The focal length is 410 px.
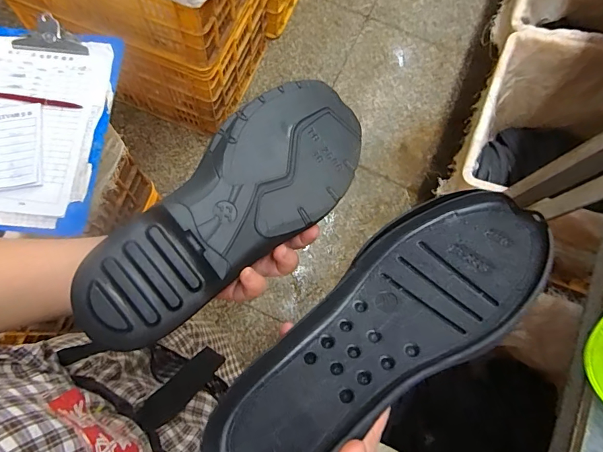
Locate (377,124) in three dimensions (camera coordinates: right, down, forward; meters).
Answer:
(0.276, -0.376, 1.555)

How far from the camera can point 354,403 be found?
0.258m

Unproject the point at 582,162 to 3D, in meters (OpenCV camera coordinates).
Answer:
(0.445, -0.101, 0.696)

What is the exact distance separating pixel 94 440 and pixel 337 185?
23.6 centimetres

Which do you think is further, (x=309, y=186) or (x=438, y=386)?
(x=438, y=386)

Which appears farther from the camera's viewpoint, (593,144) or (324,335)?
(593,144)

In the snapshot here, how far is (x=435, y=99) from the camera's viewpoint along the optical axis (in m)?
1.616

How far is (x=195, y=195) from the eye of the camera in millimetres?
279

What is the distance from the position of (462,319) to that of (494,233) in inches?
2.62

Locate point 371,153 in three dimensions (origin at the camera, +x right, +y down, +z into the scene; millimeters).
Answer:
(250, -264, 1512)

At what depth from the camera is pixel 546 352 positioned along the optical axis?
910 mm

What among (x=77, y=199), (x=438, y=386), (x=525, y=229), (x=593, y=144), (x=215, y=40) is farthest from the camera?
(x=438, y=386)

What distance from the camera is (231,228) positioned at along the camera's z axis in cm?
28.4

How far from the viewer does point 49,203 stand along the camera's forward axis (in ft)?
1.752

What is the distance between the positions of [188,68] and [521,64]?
0.904 m

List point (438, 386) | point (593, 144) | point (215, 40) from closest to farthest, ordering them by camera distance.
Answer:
1. point (593, 144)
2. point (215, 40)
3. point (438, 386)

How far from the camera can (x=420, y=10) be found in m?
1.738

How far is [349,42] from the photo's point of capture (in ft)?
5.408

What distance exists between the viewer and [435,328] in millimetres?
282

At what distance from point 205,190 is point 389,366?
0.170 meters

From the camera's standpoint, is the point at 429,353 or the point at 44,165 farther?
the point at 44,165

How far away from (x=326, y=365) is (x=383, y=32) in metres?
1.680

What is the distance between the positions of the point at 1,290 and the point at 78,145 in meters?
0.319
